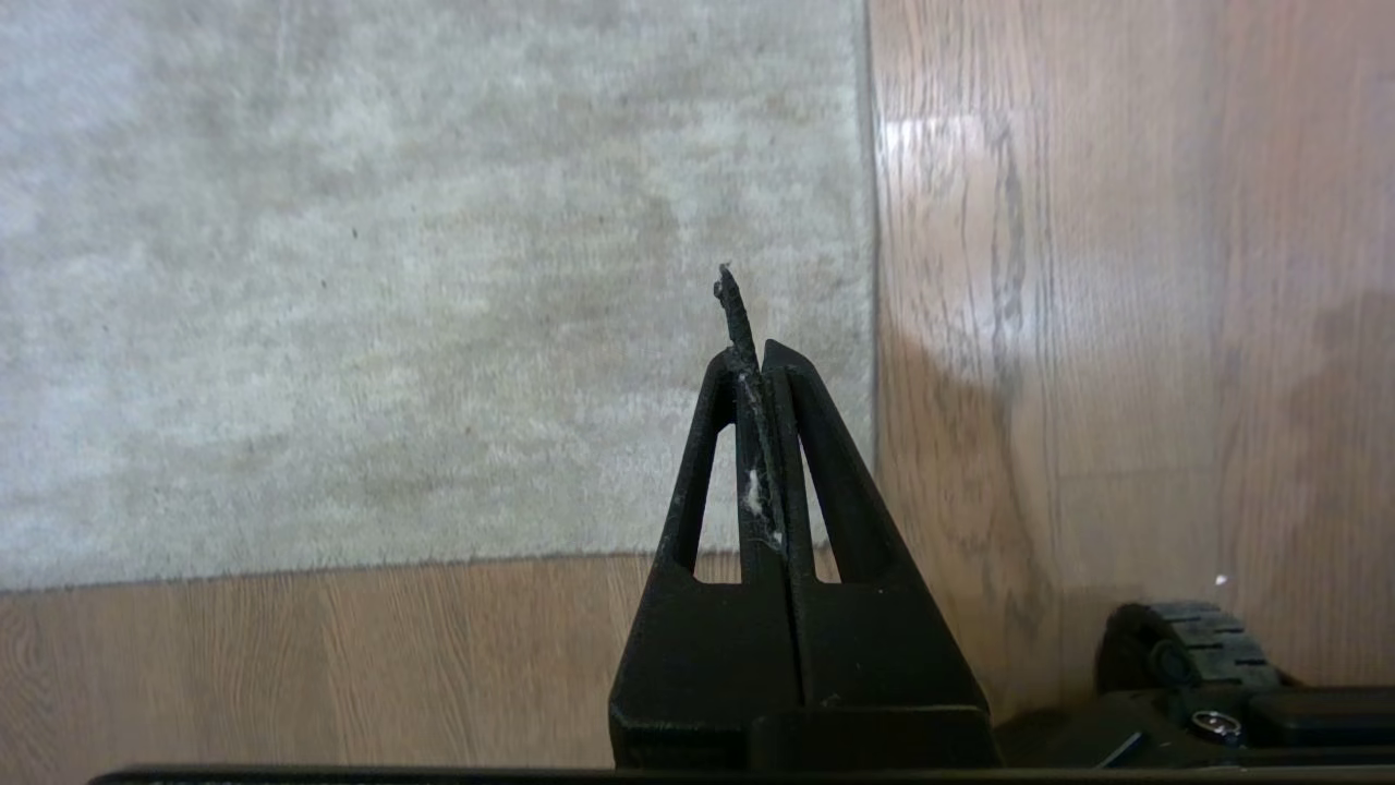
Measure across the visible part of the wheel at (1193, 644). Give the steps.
Physical span ≈ 11.3 cm
Opposite edges: (1098, 648), (1256, 643)
Span in the image = √((1256 - 1098)² + (648 - 643)²) = 158 px
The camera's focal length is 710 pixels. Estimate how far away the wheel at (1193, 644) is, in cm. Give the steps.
Depth = focal length · physical span / span in the image = 710 · 11.3 / 158 = 50.8 cm
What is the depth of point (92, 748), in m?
0.637
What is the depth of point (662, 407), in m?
0.573
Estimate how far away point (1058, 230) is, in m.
0.566
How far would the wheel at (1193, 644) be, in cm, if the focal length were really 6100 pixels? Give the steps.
Depth = focal length · physical span / span in the image = 6100 · 11.3 / 158 = 436.3 cm
